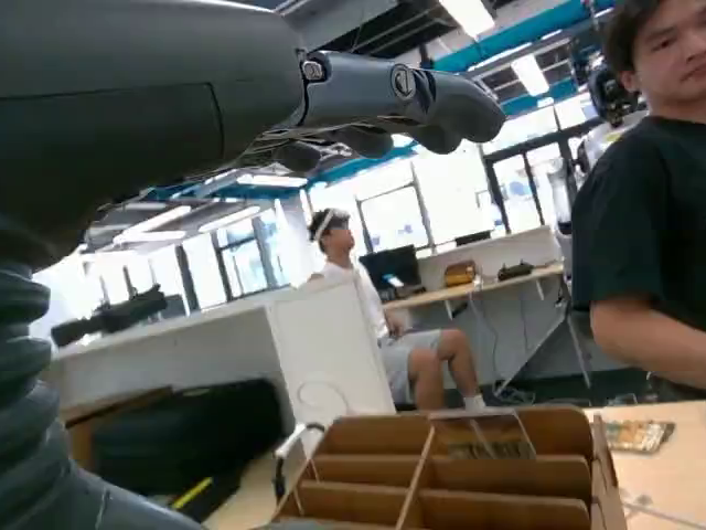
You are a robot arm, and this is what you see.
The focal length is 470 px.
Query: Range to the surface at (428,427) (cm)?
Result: 31.1cm
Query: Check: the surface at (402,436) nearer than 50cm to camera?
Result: yep
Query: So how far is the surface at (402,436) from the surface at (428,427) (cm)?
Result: 2.2cm
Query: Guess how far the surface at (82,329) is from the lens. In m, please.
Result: 0.749m
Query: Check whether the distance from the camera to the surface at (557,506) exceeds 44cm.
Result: nope
